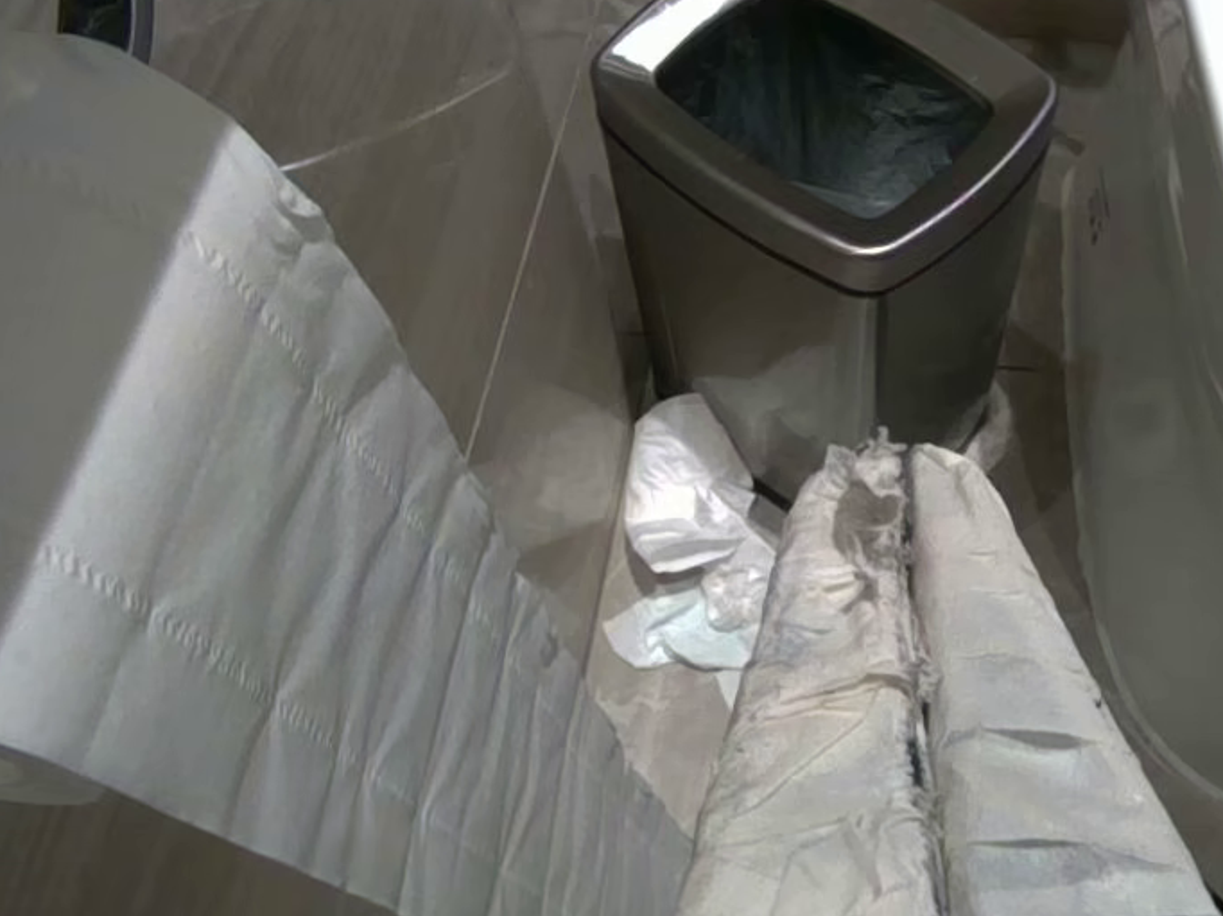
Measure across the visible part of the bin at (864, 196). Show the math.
Physical size ≈ 25.2 cm
Edges: (628, 249), (1043, 157)
Apparent size = √((1043 − 628)² + (249 − 157)²) = 425 px
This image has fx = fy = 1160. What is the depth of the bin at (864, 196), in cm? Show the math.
Distance from the camera = focal length × physical size ÷ apparent size = 1160 × 25.2 ÷ 425 = 68.8 cm
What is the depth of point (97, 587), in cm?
15.7
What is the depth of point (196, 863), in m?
0.35
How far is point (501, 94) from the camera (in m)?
0.55
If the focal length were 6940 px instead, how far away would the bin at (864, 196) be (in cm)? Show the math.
Distance from the camera = focal length × physical size ÷ apparent size = 6940 × 25.2 ÷ 425 = 411.5 cm
